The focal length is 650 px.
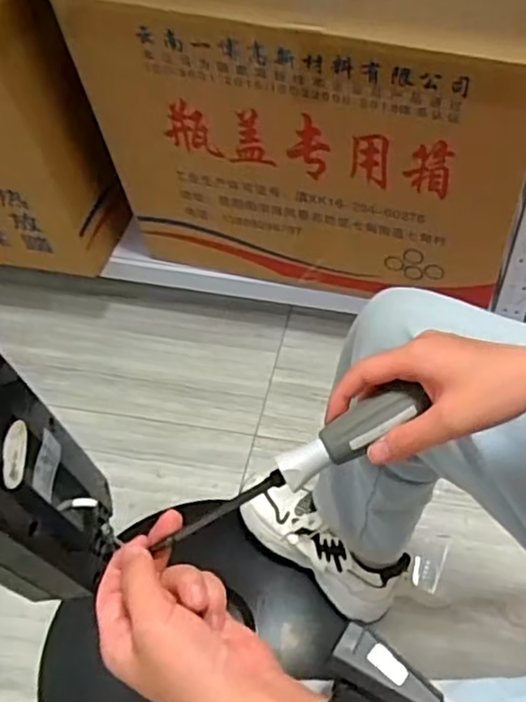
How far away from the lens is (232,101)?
86.6 centimetres

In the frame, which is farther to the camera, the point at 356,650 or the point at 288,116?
the point at 288,116

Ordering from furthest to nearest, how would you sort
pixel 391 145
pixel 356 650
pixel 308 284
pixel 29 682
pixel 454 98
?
pixel 308 284 > pixel 29 682 > pixel 391 145 > pixel 454 98 > pixel 356 650

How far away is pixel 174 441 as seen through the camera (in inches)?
45.90

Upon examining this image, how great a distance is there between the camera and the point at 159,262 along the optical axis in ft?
3.939

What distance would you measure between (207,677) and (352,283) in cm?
78.8

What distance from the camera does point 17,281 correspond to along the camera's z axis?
4.662 feet

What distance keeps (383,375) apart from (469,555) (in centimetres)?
67.4

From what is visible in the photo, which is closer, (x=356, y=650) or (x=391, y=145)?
(x=356, y=650)

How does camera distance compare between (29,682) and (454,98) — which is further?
(29,682)

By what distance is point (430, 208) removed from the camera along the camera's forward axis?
2.887ft

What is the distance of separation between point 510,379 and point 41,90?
2.624 ft

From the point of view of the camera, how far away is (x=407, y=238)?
0.946m

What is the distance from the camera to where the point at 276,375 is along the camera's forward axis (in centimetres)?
119.9

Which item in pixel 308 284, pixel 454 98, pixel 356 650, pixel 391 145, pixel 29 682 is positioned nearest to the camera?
pixel 356 650

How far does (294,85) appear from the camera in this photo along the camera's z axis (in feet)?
2.640

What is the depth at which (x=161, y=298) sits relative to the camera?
1.341m

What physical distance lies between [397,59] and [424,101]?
2.34 inches

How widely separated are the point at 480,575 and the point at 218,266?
2.175 ft

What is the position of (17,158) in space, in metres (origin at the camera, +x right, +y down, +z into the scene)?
(-0.341, -0.281, 1.041)

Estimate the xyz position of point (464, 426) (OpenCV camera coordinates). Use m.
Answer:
(0.123, 0.045, 0.374)

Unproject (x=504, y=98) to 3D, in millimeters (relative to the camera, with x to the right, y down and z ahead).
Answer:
(278, -287, 705)

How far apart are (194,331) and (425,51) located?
728mm
